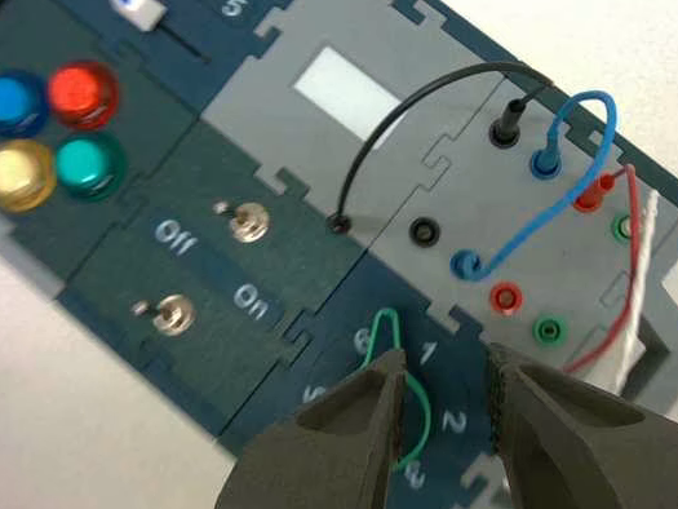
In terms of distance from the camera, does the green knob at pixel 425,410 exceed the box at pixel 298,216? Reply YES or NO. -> NO
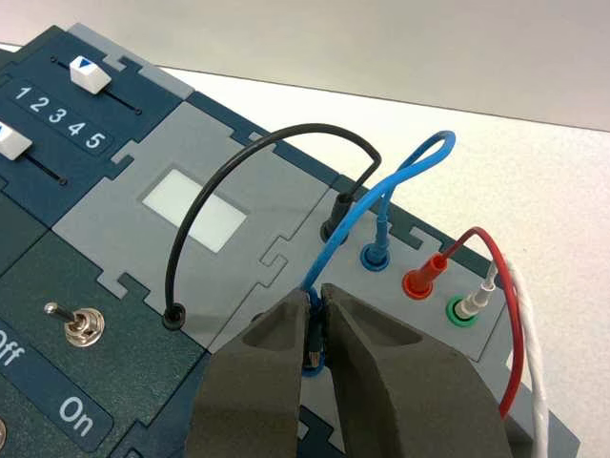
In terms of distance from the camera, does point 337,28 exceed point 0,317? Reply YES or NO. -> YES
